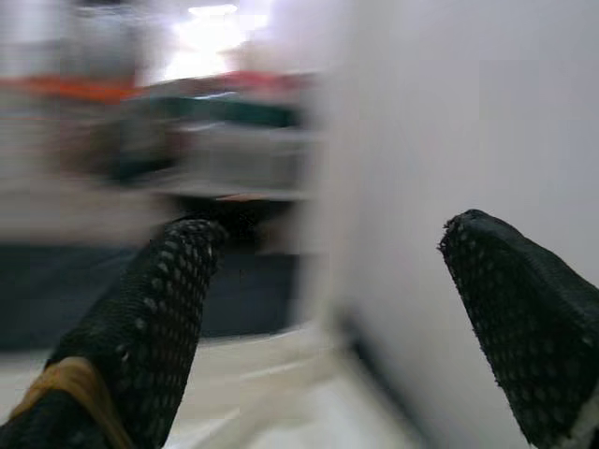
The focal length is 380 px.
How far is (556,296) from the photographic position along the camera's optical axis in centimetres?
6.2

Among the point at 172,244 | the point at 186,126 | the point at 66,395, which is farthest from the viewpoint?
the point at 186,126

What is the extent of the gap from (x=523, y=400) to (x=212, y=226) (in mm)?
75

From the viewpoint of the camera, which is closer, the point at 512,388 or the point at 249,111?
the point at 512,388

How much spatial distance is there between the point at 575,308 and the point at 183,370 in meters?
0.069

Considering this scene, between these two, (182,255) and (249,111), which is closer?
(182,255)

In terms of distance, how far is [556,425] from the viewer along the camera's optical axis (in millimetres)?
62

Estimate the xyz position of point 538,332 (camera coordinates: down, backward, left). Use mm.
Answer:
(20, -64, -41)

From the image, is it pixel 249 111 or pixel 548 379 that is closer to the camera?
pixel 548 379

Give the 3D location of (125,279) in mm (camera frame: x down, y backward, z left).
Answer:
(11, -67, 31)

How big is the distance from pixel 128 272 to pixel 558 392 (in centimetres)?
7.7

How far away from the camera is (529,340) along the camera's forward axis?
0.066 metres

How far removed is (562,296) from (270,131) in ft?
2.555

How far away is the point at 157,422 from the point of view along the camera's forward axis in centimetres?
6.3

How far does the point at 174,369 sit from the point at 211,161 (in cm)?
76.1

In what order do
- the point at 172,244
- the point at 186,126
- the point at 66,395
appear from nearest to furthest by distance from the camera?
the point at 66,395
the point at 172,244
the point at 186,126

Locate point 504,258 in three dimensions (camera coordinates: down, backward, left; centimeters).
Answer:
(0.8, -7.3, -4.0)

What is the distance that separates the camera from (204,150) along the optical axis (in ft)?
2.595

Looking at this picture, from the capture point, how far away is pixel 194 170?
0.797m

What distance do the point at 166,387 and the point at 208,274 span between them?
0.092 ft

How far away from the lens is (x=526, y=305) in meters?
0.067

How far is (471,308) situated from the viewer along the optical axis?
0.084m

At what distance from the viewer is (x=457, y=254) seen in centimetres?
9.0
